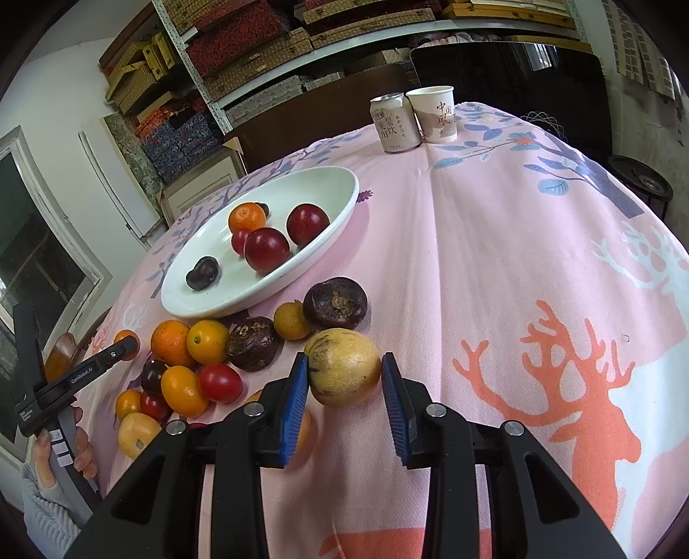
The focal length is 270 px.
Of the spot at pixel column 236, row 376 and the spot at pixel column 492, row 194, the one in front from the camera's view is the spot at pixel column 236, row 376.
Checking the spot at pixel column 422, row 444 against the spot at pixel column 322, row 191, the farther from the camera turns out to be the spot at pixel column 322, row 191.
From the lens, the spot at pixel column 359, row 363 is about 11 centimetres away.
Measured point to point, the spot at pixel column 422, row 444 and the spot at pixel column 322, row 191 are 30 centimetres apart.
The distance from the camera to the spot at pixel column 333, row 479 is 11 centimetres.
